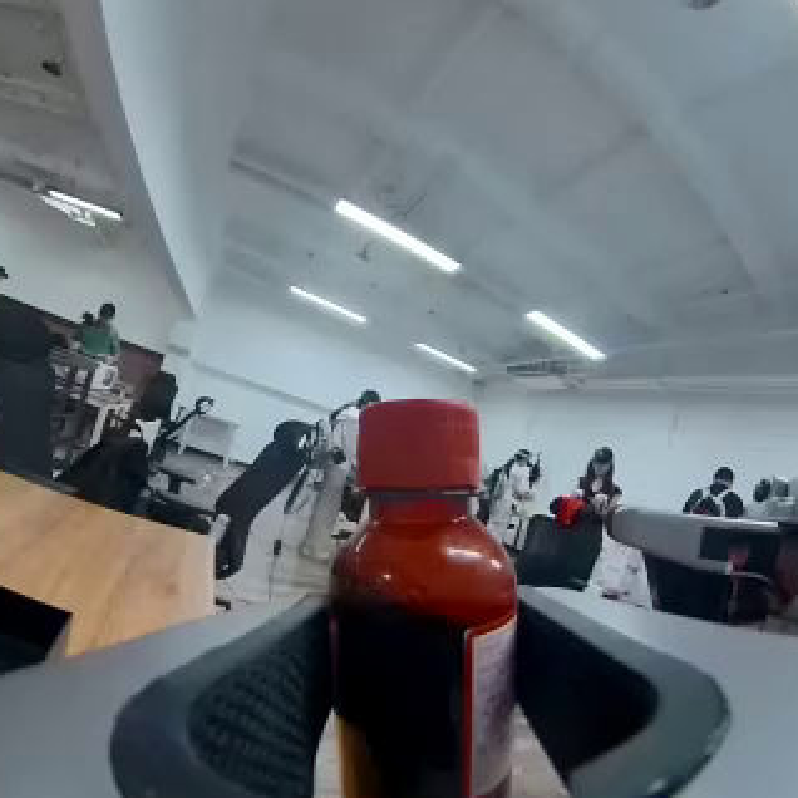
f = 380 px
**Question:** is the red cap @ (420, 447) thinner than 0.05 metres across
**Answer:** yes

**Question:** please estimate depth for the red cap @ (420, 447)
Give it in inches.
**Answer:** The depth is 3.7 inches.

